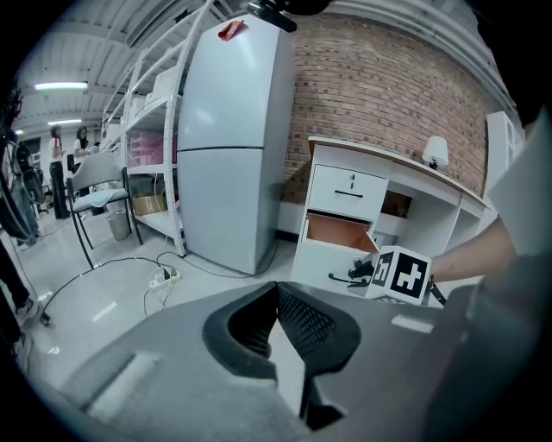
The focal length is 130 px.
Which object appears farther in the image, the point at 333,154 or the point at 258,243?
the point at 258,243

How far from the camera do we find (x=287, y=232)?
119.5 centimetres

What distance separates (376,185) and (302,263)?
0.438 meters

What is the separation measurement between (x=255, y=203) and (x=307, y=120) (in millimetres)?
871

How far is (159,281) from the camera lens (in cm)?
53.3

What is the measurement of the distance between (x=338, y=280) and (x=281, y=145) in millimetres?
782

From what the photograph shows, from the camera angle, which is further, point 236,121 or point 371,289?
point 236,121

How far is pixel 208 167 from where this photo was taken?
0.552m

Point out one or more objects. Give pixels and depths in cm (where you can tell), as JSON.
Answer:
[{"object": "white power strip", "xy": [165, 278], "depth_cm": 56.4}, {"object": "tall white refrigerator", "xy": [229, 147], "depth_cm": 49.7}, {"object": "red brick wall", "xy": [379, 94]}]

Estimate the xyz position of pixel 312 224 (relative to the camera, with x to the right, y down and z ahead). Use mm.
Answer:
(173, 17, 605)

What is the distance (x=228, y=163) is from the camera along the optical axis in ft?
1.712

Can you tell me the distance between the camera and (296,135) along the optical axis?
3.115ft

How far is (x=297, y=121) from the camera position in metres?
0.908

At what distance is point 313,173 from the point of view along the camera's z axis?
0.506 metres

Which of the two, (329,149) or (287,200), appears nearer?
(329,149)

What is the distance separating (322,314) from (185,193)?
0.833m

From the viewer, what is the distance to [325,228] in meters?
0.592

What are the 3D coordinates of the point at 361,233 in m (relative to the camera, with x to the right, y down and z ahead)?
(0.396, 0.061, 0.541)
